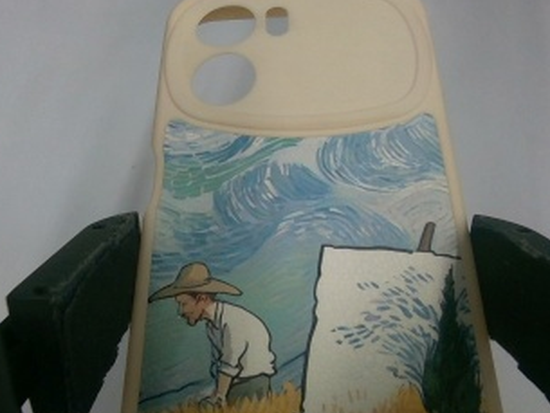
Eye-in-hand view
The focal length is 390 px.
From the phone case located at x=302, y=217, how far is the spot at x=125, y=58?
They're about 0.211 metres apart.

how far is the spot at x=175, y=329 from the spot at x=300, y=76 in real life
About 0.068 metres apart.

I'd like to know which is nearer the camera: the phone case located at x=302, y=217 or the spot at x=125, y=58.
The phone case located at x=302, y=217.

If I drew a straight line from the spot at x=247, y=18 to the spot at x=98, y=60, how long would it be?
About 0.172 metres apart.

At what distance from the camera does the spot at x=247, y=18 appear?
Somewhere near 0.113 metres.

